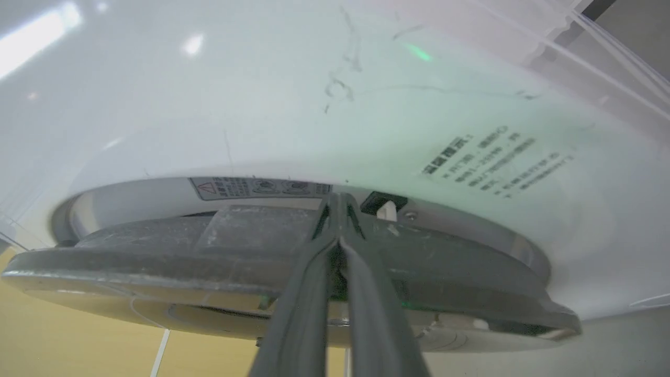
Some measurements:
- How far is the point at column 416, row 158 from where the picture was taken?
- 9.5 cm.
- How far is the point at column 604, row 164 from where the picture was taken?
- 9.4 cm.
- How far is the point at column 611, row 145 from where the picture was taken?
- 8.7 cm.
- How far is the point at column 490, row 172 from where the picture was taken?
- 10.0 cm.
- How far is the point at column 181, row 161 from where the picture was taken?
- 10.2 cm.
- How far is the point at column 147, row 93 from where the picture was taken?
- 7.6 cm.
